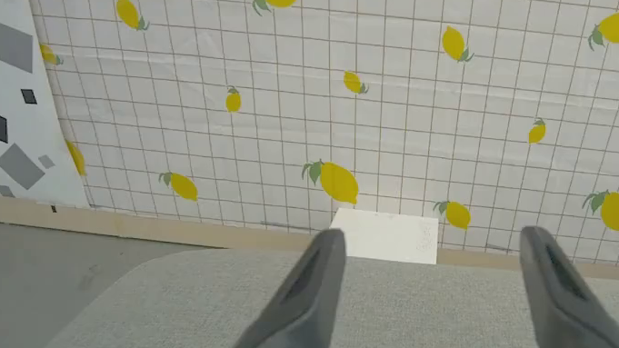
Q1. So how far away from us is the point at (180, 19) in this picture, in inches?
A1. 35.1in.

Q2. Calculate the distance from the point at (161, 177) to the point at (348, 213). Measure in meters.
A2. 0.417m.

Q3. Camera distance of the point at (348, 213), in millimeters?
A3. 956mm.

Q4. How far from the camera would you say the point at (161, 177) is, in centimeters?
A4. 105.9cm.

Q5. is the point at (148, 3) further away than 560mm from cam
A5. Yep.

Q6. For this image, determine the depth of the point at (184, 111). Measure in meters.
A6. 0.972m.

